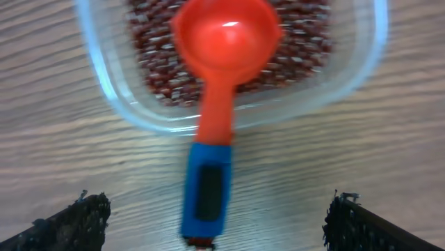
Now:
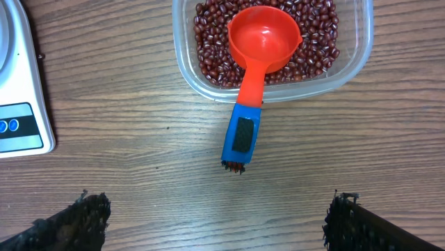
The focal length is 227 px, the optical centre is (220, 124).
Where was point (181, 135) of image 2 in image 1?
[141, 170]
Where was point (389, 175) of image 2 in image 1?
[404, 187]
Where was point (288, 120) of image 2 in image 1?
[275, 136]
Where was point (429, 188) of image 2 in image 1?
out of view
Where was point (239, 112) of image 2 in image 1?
[200, 156]
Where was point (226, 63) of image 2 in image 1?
[181, 74]
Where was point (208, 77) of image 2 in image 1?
[159, 96]
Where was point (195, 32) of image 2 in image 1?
[131, 35]
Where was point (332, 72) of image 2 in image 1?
[328, 74]
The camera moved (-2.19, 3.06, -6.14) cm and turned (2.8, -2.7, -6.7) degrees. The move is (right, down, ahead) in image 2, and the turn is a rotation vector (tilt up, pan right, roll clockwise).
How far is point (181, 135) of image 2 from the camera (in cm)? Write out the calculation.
Same point in image 1: (141, 170)
Lens distortion: small
Without the rotation = (141, 170) rotated by (-2.8, 2.7, 6.7) degrees = (147, 172)
Parallax in y = 172 - 135 = 37 px
Pixels from centre = 172 - 124 = 48 px
Depth = (focal length · move down - pixels from centre · move ahead) / parallax = (227 · 3.06 - 48 · (-6.14)) / 37 = (694.62 - (-294.72)) / 37 = 989.34 / 37 = 26.7 cm
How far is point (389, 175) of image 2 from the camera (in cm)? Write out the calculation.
Same point in image 1: (404, 187)
Lens distortion: small
Without the rotation = (404, 187) rotated by (-2.8, 2.7, 6.7) degrees = (416, 225)
Parallax in y = 225 - 175 = 50 px
Pixels from centre = 225 - 124 = 101 px
Depth = (focal length · move down - pixels from centre · move ahead) / parallax = (227 · 3.06 - 101 · (-6.14)) / 50 = (694.62 - (-620.14)) / 50 = 1314.76 / 50 = 26.3 cm
